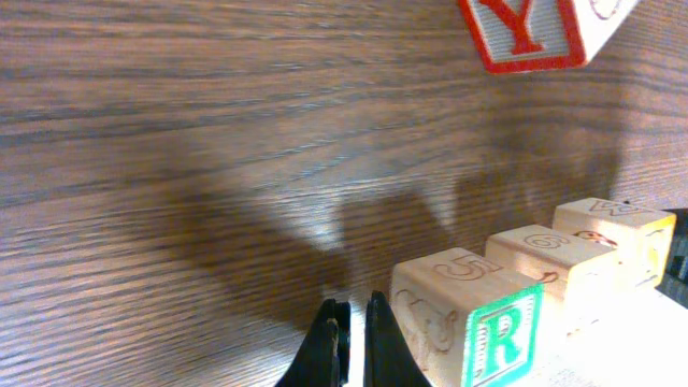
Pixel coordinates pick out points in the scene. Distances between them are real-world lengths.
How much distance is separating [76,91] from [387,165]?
0.07m

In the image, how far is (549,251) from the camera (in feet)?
0.37

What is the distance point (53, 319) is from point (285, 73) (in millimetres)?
72

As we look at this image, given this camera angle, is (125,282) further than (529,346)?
No

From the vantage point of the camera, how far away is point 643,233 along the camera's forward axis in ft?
0.42

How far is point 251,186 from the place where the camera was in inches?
3.33

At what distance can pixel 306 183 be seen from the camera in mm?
92

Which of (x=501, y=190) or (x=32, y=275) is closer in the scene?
(x=32, y=275)

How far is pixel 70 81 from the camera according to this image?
0.06 m

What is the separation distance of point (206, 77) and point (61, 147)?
31 mm

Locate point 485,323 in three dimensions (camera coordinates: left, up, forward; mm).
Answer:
(-35, -32, 87)

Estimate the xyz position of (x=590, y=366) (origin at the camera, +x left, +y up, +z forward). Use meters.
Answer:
(-0.142, -0.099, 0.199)

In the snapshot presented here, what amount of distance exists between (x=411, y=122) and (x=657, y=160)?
17.8cm

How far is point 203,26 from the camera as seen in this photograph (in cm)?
7.3

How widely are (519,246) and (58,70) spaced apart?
5.17 inches

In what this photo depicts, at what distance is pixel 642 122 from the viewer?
176mm

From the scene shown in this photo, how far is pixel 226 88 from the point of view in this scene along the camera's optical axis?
78mm

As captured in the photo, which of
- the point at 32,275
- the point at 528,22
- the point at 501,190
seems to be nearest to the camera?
the point at 32,275

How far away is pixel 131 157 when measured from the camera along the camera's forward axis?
2.81 inches

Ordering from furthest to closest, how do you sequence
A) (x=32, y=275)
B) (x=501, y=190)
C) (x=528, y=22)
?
(x=501, y=190)
(x=528, y=22)
(x=32, y=275)

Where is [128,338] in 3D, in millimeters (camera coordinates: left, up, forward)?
(48, -32, 77)

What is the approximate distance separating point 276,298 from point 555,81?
0.427ft
